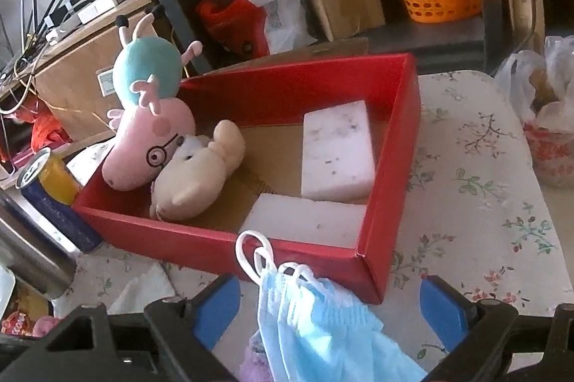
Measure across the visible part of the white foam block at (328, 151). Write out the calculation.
Actual span ≈ 5.9 cm
Edge pixels: (302, 151), (372, 151)
Span in pixels = 372 − 302 = 70 px
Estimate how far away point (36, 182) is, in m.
0.258
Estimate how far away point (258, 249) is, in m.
0.196
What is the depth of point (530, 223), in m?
0.230
